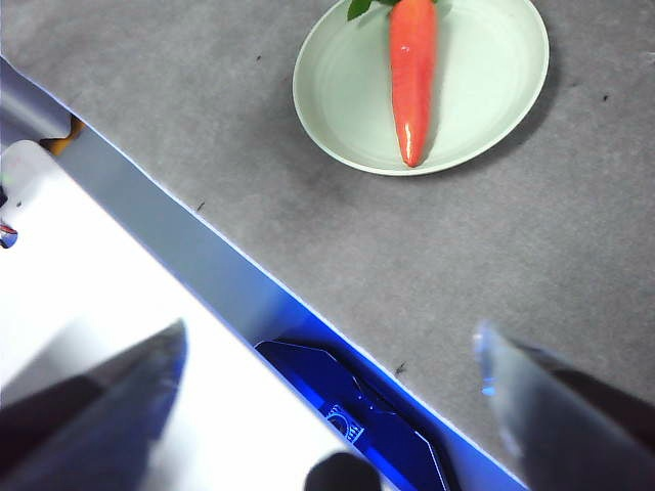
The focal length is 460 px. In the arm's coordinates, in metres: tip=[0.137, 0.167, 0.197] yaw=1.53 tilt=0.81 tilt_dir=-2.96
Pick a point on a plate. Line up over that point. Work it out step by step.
Plate: pixel (492, 56)
Where the gripper would land: (398, 397)
Error right in the image ≈ 0.089 m
Error up in the image ≈ 0.256 m
Image right, in the arm's axes = (cos(yaw), sin(yaw)) = (cos(1.53), sin(1.53)) = (0.041, 0.999)
Image up, in the arm's axes = (-sin(yaw), cos(yaw)) = (-0.999, 0.041)
Move = error right × image right + error up × image up = 0.089 × (0.041, 0.999) + 0.256 × (-0.999, 0.041) = (-0.252, 0.099) m
Goal = tip + move = (0.137, 0.167) + (-0.252, 0.099) = (-0.115, 0.266) m
Distance to move = √((-0.252)² + 0.099²) = 0.271 m
Lined up to begin with (within 0.02 m)? 0.271 ≥ 0.02, so no
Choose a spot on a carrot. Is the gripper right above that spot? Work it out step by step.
Carrot: pixel (412, 28)
Where the gripper would land: (398, 397)
Error right in the image ≈ 0.028 m
Error up in the image ≈ 0.265 m
Image right, in the arm's axes = (cos(yaw), sin(yaw)) = (cos(1.53), sin(1.53)) = (0.041, 0.999)
Image up, in the arm's axes = (-sin(yaw), cos(yaw)) = (-0.999, 0.041)
Move = error right × image right + error up × image up = 0.028 × (0.041, 0.999) + 0.265 × (-0.999, 0.041) = (-0.264, 0.039) m
Goal = tip + move = (0.137, 0.167) + (-0.264, 0.039) = (-0.127, 0.206) m
Distance to move = √((-0.264)² + 0.039²) = 0.267 m
Lined up (within 0.02 m)? 0.267 ≥ 0.02, so no
